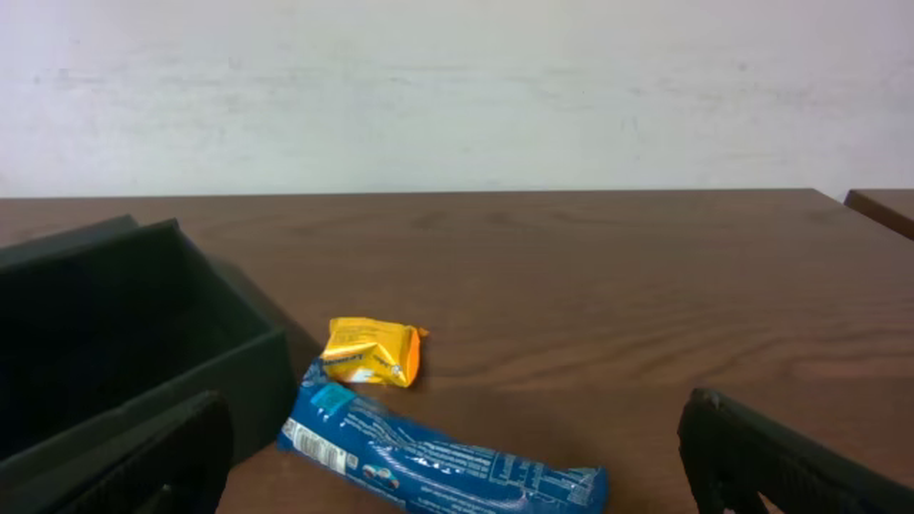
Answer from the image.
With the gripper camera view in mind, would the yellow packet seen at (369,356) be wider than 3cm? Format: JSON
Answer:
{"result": true}
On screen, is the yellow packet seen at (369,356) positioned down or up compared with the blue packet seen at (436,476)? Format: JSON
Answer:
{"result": "up"}
